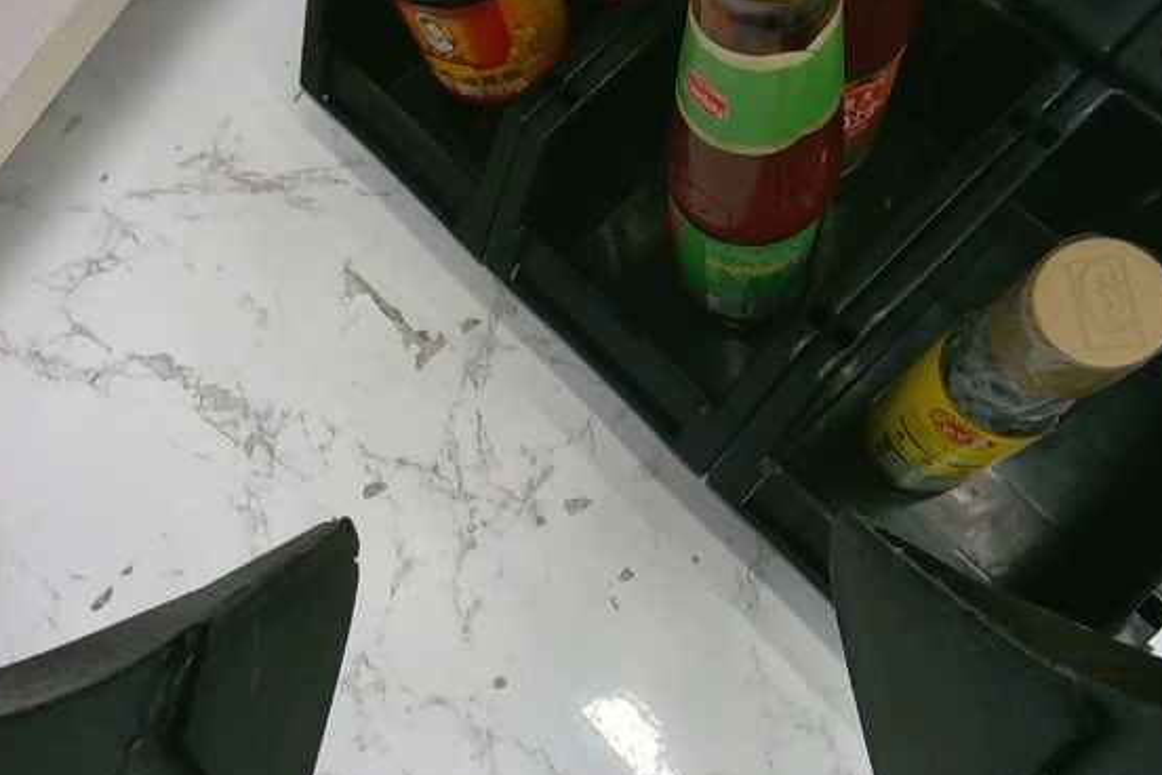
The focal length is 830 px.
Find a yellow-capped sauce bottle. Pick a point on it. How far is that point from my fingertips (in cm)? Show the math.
Where the fingertips would meet: at (589, 538), depth ≈ 14.9 cm
Yellow-capped sauce bottle: at (1095, 310), depth ≈ 16.3 cm
Ahead = object depth - fingertip depth = 16.3 - 14.9 = 1.4 cm
Right of the fingertips ≈ 10.1 cm
Down from the fingertips ≈ -4.3 cm
Straight-line distance = √(ahead² + right² + down²) = √(1.4² + 10.1² + (-4.3)²) = 11.1 cm
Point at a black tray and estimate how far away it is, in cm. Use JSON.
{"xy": [1114, 517], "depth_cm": 29.2}
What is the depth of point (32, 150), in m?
0.40
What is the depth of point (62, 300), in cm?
38.2
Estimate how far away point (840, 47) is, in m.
0.19
